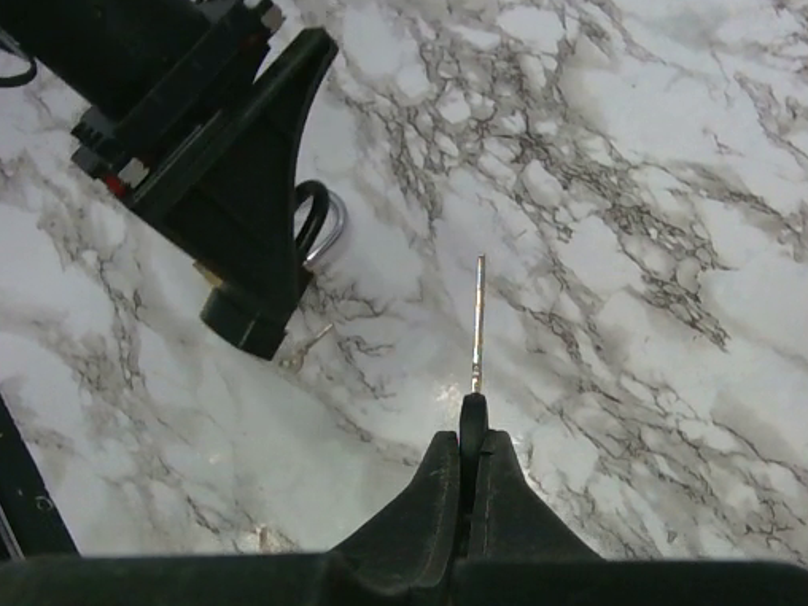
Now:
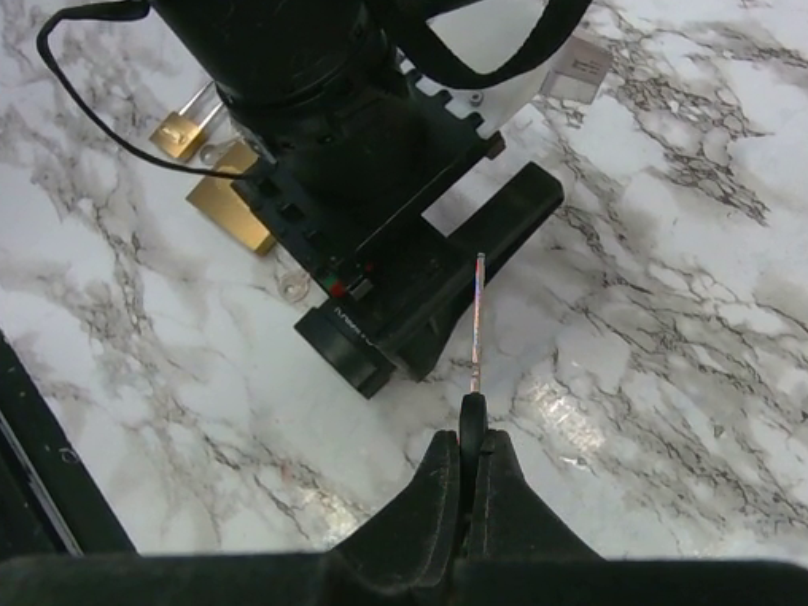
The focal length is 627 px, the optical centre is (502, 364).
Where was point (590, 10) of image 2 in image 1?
[585, 136]
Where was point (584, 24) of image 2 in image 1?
[579, 149]
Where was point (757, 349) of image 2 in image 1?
[711, 463]
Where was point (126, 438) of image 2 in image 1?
[107, 491]
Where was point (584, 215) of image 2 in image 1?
[566, 324]
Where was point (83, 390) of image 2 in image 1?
[67, 439]
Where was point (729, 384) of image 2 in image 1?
[684, 493]
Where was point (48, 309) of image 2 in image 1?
[40, 354]
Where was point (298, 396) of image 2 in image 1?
[283, 467]
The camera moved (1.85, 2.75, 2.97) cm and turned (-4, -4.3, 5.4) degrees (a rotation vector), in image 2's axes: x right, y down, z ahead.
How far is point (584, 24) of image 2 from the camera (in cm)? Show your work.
Match in image 1: (579, 149)
Lens distortion: small
Without the rotation = (579, 149) rotated by (4, 4.3, -5.4) degrees = (606, 87)
Shift in y = 87 - 24 = 63 px
Pixels from centre = 87 - 364 = -277 px
Depth = (focal length · move down - pixels from centre · move ahead) / shift = (627 · 2.75 - (-277) · 2.97) / 63 = (1724.25 - (-822.69)) / 63 = 2546.94 / 63 = 40.4 cm
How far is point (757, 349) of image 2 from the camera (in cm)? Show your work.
Match in image 1: (711, 463)
Lens distortion: small
Without the rotation = (711, 463) rotated by (4, 4.3, -5.4) degrees = (769, 398)
Shift in y = 398 - 349 = 49 px
Pixels from centre = 398 - 364 = 34 px
Depth = (focal length · move down - pixels from centre · move ahead) / shift = (627 · 2.75 - 34 · 2.97) / 49 = (1724.25 - 100.98) / 49 = 1623.27 / 49 = 33.1 cm
